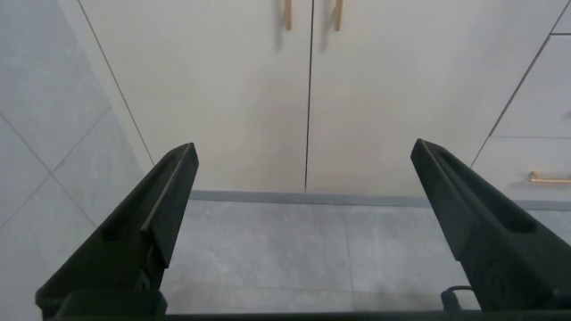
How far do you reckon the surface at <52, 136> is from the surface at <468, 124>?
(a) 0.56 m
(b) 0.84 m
b
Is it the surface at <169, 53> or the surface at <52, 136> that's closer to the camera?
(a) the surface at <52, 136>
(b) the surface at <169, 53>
a
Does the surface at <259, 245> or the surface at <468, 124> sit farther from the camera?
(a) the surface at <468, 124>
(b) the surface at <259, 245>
b
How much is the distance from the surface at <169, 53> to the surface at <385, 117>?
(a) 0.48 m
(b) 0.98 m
a
